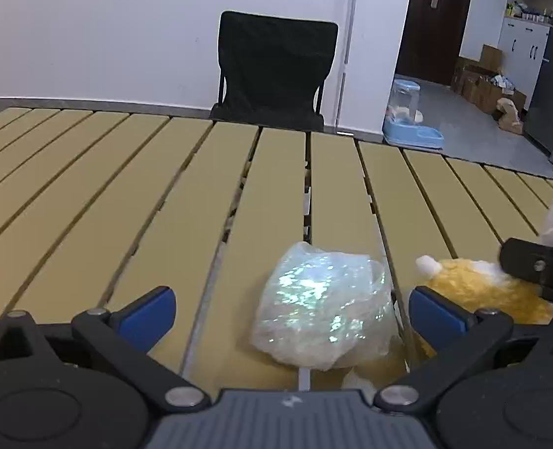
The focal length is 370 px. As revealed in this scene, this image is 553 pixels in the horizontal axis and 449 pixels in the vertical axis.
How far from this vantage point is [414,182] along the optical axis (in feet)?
1.211

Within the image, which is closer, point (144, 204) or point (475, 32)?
point (144, 204)

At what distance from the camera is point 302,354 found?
154 mm

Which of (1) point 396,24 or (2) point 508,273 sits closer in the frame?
(2) point 508,273

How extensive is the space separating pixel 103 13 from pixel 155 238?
166.6 cm

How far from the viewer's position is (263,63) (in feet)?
3.424

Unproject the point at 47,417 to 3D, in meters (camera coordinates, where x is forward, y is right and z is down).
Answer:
(0.048, -0.040, 0.034)

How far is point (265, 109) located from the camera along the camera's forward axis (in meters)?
1.118

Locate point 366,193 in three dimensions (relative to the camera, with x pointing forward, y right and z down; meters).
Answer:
(0.340, 0.085, -0.029)

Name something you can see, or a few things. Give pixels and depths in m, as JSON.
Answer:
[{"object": "plastic wad", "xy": [324, 311], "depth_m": 0.156}]

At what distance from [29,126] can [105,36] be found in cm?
138.2

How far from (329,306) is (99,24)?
1806 millimetres

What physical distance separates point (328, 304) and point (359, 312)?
0.049 feet

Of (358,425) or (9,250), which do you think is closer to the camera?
(358,425)

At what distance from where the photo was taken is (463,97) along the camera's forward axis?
321.7 centimetres

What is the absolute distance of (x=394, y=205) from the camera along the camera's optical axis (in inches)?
12.81

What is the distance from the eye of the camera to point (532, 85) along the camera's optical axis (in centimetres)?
256.1

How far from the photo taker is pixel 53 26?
1.409 m
